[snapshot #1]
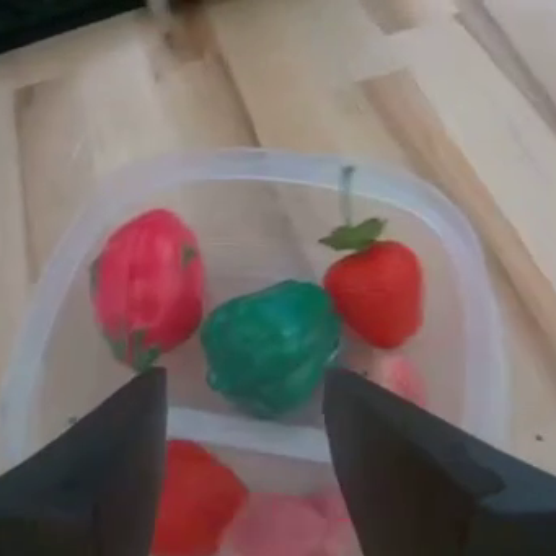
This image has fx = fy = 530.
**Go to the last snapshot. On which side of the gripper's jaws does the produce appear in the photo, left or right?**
left

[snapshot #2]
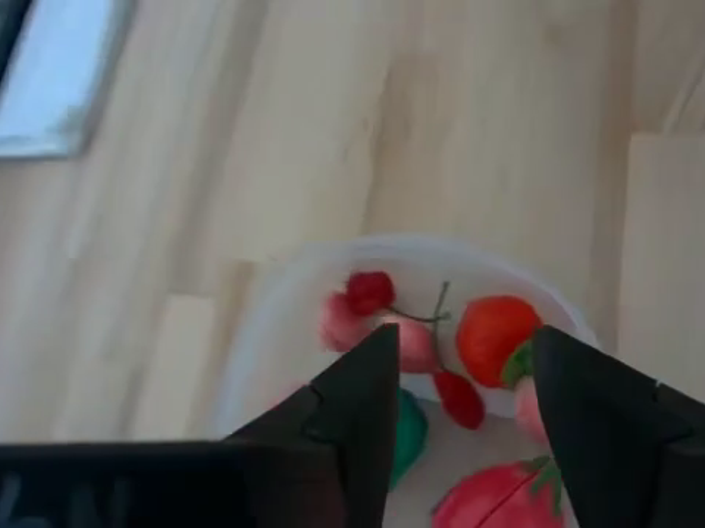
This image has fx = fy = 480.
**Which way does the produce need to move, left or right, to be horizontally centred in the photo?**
left

